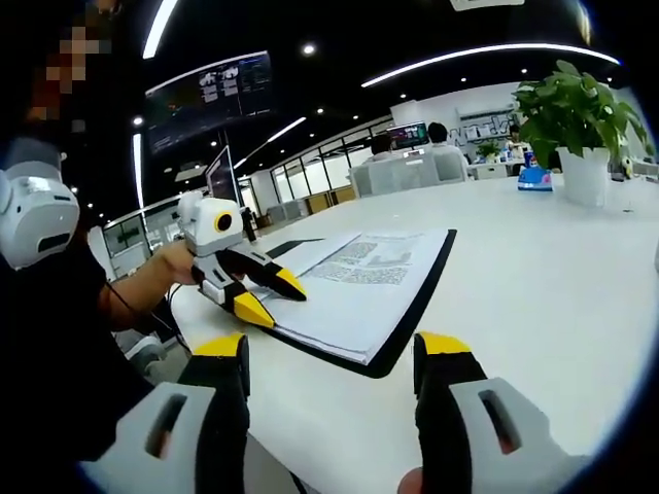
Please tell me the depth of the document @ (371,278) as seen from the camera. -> Around 0.27 meters
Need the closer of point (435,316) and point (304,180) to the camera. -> Point (435,316)
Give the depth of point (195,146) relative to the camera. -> Around 3.68 meters
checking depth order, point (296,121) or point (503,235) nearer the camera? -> Point (503,235)
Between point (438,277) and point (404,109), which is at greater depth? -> Point (404,109)
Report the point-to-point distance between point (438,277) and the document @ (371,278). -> Around 0.08 meters
